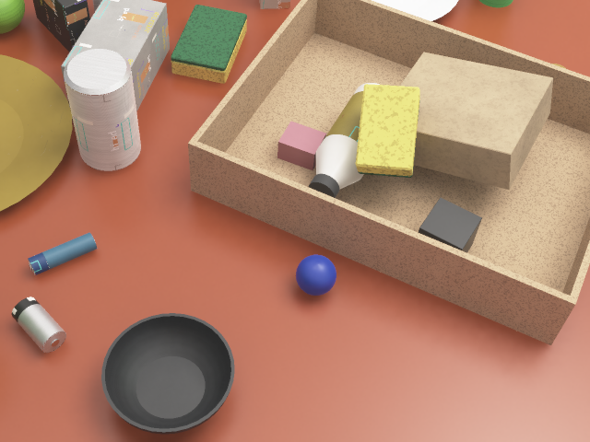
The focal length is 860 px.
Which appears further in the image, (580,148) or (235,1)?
(235,1)

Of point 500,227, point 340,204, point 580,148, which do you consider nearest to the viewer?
point 340,204

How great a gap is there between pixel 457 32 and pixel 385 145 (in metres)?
0.212

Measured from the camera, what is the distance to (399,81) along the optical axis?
1.039 meters

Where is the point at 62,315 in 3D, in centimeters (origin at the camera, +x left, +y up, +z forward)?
(22.2, -9.0, 82.2)

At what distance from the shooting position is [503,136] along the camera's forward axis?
860mm

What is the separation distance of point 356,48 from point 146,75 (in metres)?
0.264

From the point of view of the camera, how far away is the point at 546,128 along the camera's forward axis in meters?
1.005

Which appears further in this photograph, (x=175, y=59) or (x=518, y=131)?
(x=175, y=59)

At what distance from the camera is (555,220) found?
3.026 ft

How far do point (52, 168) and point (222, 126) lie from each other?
0.185 meters

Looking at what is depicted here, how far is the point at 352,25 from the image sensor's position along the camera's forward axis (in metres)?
1.048

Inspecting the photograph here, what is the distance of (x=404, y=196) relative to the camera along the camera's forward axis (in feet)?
3.054

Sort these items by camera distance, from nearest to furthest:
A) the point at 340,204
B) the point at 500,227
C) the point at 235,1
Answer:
the point at 340,204
the point at 500,227
the point at 235,1

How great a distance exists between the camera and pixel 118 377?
2.523ft

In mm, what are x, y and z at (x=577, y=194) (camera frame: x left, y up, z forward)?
(-310, 29, 946)

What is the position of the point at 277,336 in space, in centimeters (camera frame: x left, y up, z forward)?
(1.6, -11.0, 82.1)

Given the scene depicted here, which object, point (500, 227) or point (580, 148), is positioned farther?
point (580, 148)

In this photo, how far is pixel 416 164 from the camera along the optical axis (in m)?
0.919

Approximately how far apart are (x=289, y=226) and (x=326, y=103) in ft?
0.632

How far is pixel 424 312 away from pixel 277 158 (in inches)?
9.47

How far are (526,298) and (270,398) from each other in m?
0.253

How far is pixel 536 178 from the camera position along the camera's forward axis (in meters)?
0.957
